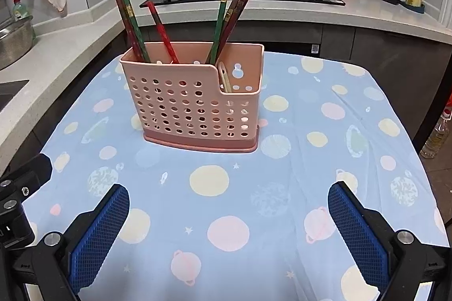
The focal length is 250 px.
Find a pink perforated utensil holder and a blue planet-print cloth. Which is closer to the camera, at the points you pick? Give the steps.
Pink perforated utensil holder: at (184, 110), depth ≈ 32.7 cm
Blue planet-print cloth: at (228, 264), depth ≈ 24.0 cm
Comparison: 24.0 < 32.7
Answer: blue planet-print cloth
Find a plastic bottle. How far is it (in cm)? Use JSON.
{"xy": [438, 136], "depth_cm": 107.2}
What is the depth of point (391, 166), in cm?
32.3
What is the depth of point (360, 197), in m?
0.292
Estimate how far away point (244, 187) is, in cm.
31.7
